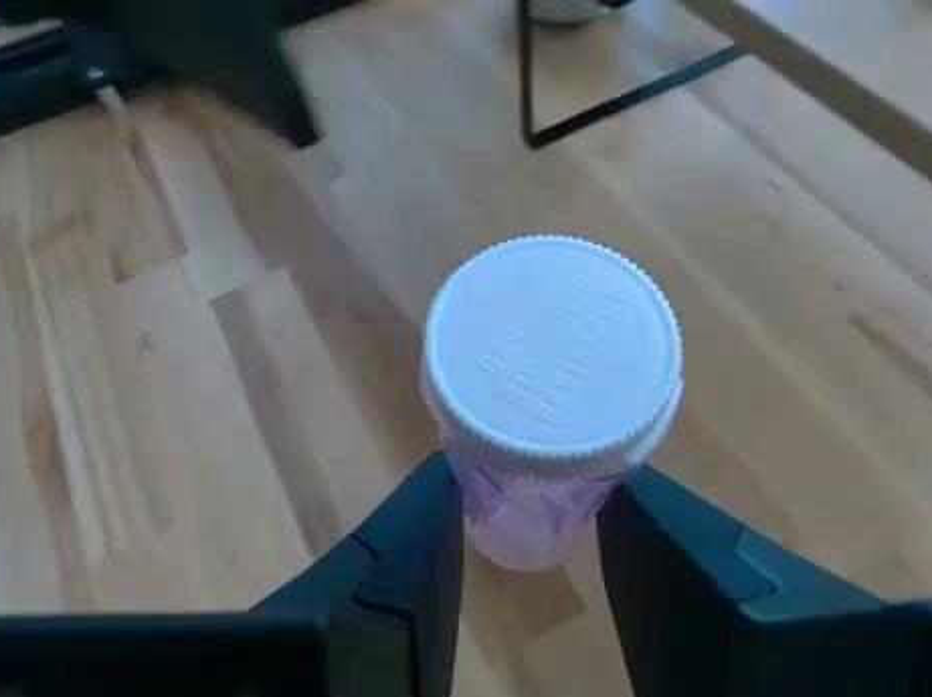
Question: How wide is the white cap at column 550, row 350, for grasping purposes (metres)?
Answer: 0.026

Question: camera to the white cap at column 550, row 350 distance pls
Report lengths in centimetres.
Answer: 6.7

